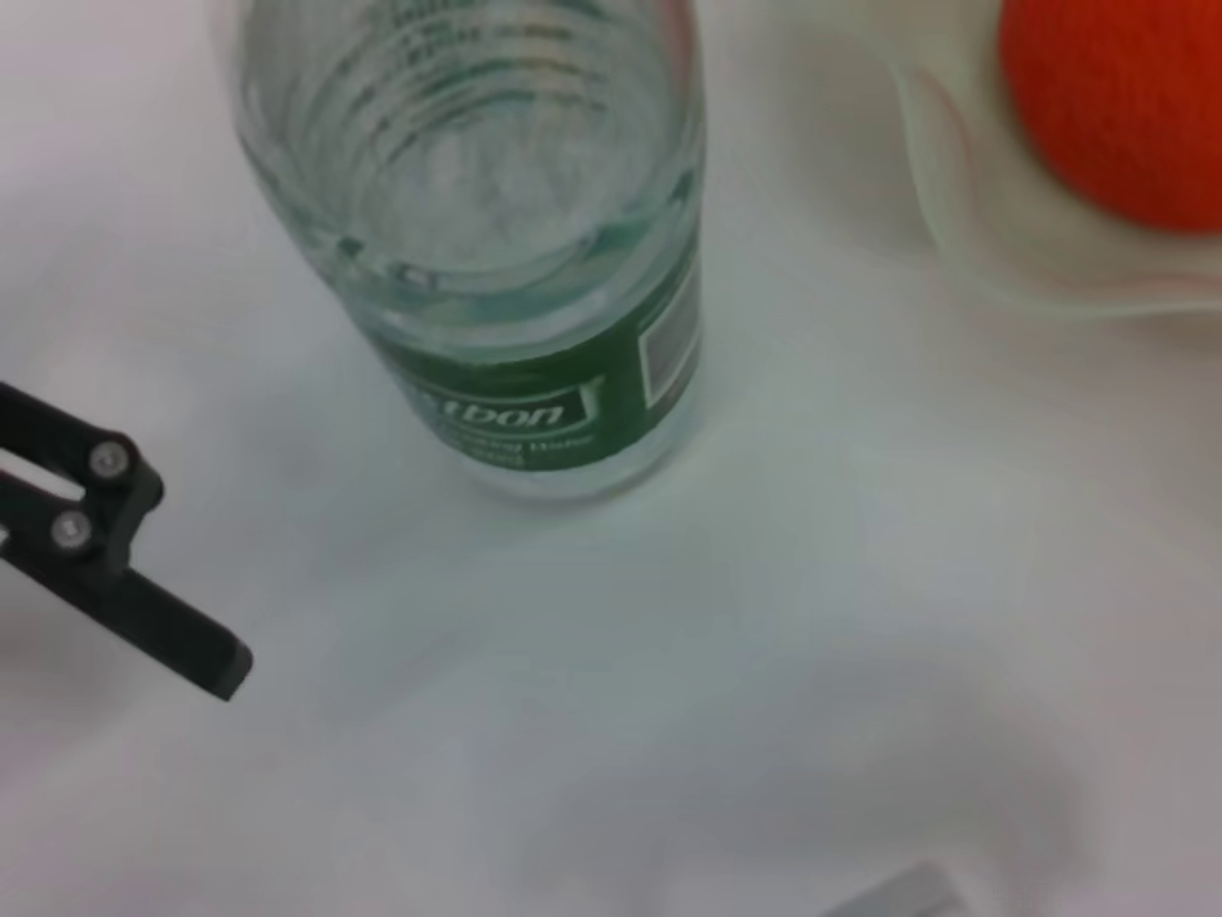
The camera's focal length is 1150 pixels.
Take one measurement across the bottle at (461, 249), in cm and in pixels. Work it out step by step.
Physical span: about 5.6 cm
Endpoints: (302, 249), (697, 249)
Span in the image = 697 - 302 = 395 px
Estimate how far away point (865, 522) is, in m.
0.234
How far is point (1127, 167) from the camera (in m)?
0.227
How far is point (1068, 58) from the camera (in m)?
0.223
